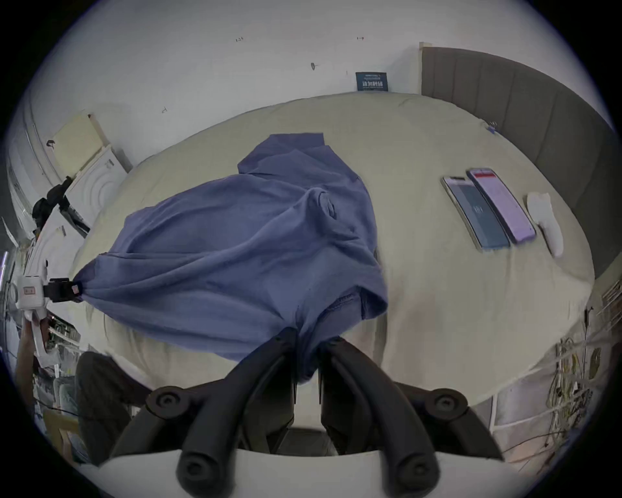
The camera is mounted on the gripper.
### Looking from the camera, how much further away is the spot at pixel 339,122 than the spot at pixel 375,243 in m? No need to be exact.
0.22

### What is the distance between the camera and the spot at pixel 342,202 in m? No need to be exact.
0.23

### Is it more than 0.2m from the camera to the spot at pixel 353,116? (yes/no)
yes

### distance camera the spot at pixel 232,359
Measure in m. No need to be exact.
0.16

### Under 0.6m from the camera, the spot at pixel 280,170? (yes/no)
yes

